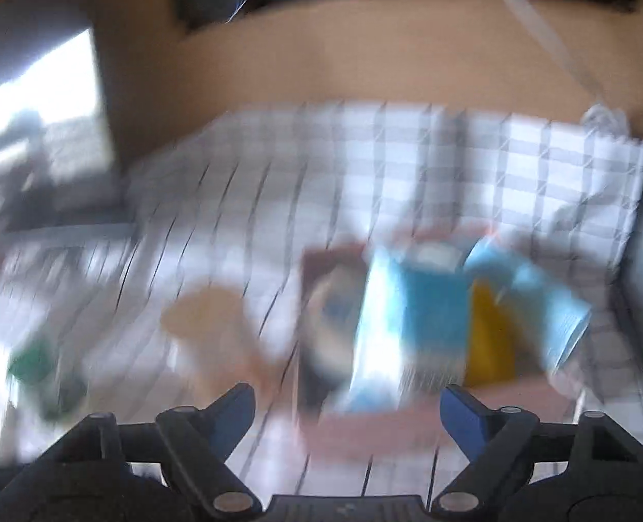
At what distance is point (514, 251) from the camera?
1.199ft

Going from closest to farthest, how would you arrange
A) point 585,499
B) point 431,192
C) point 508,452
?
point 585,499, point 508,452, point 431,192

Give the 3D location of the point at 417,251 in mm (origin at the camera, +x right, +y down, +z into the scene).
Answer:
(90, -10, 349)

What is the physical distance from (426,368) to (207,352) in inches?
5.71

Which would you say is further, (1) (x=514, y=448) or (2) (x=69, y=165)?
(2) (x=69, y=165)

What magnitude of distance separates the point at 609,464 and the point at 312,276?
30.4cm

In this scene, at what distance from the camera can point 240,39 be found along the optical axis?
0.365 m

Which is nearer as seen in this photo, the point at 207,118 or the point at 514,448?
the point at 514,448

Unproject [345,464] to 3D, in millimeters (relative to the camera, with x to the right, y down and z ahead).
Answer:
(17, 148, 246)

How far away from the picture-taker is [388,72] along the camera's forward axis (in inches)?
13.51

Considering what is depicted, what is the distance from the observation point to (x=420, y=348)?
208mm

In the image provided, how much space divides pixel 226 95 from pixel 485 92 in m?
0.287

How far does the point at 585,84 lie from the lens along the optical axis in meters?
0.268

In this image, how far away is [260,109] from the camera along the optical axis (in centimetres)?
41.0

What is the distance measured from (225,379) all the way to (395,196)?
0.803ft

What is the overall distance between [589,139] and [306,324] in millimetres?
298

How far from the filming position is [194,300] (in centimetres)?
27.7

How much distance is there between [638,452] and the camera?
0.177ft

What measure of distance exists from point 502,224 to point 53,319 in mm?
580

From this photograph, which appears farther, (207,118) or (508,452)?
(207,118)

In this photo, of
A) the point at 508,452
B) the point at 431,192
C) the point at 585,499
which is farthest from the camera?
the point at 431,192

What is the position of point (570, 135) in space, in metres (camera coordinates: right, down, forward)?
(0.225, -0.125, 0.278)

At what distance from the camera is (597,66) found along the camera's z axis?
0.252m
